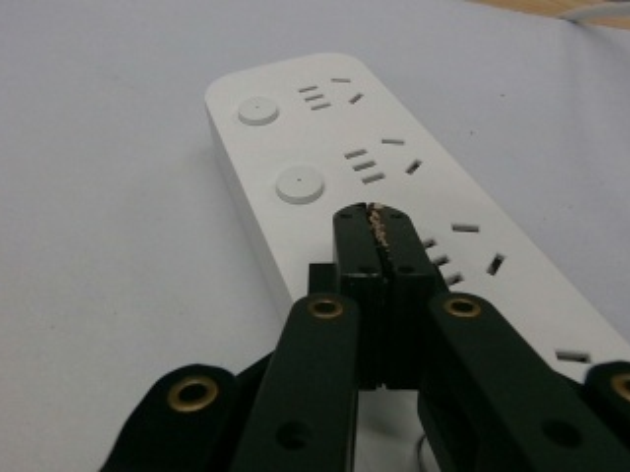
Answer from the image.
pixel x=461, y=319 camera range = 68 millimetres
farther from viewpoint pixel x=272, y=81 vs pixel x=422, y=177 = pixel x=272, y=81
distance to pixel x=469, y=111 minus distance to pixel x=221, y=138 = 56 millimetres
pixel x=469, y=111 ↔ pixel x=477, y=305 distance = 160 millimetres
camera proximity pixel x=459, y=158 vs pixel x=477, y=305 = pixel x=477, y=305
